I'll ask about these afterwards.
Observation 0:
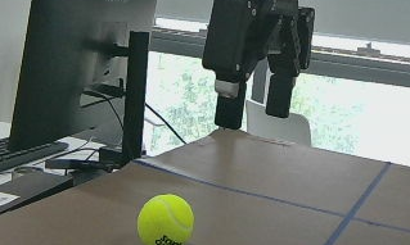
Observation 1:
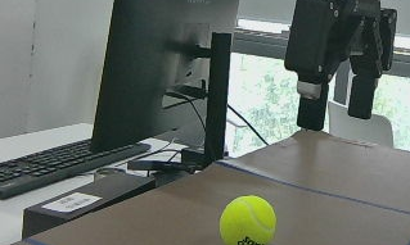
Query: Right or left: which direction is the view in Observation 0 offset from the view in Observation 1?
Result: right
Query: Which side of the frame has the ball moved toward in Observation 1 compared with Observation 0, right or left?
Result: right
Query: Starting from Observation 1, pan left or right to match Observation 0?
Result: right
